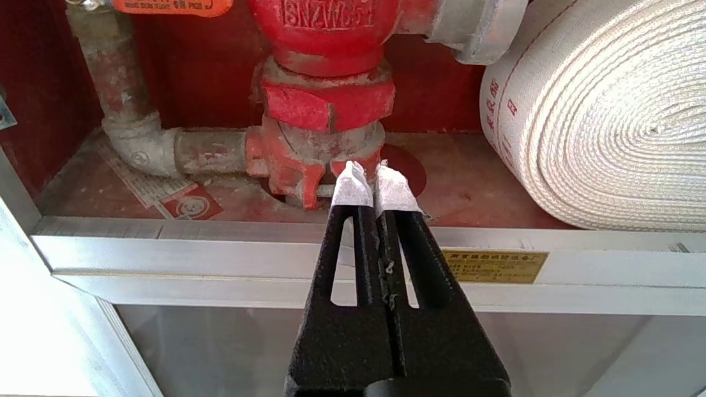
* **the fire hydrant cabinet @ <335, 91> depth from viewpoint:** 25 centimeters
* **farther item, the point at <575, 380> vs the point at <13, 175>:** the point at <575, 380>
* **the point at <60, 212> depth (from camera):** 30 centimeters
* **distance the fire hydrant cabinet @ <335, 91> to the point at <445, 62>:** 15 centimeters
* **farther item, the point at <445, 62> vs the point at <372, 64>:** the point at <445, 62>
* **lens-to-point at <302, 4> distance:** 21 centimeters
